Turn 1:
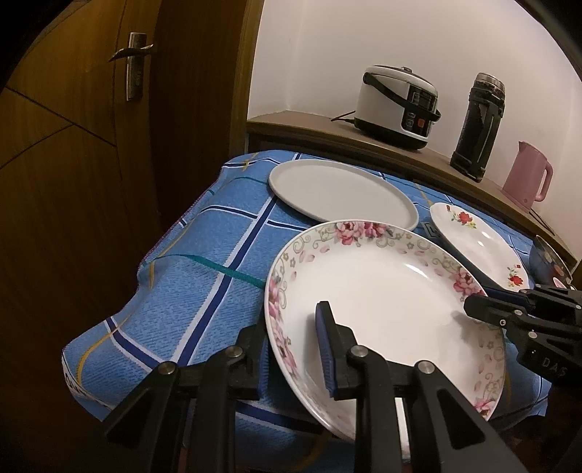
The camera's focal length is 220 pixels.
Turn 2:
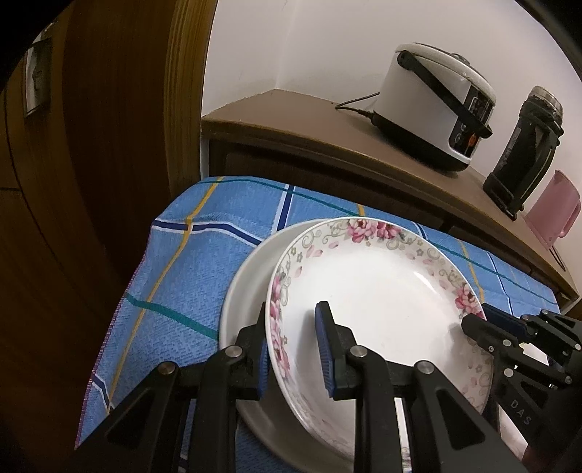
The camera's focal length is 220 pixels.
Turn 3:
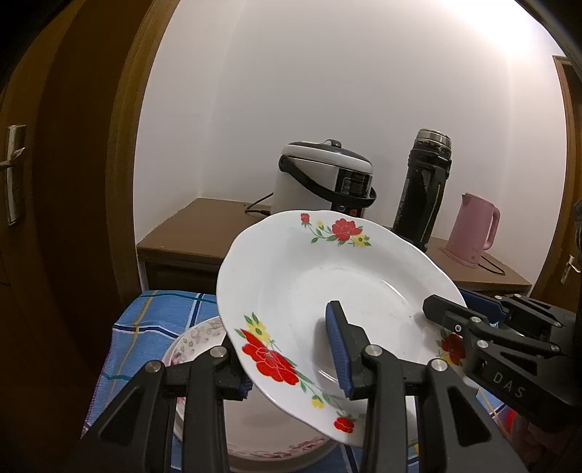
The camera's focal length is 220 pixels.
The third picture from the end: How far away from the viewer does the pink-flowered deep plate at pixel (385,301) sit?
5.8 in
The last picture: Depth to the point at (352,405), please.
2.6 in
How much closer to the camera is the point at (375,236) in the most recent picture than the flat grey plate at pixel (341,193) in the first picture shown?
4.4 in
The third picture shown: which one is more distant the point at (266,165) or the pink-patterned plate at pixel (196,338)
The point at (266,165)
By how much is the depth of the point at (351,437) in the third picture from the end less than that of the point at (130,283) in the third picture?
8.8 in
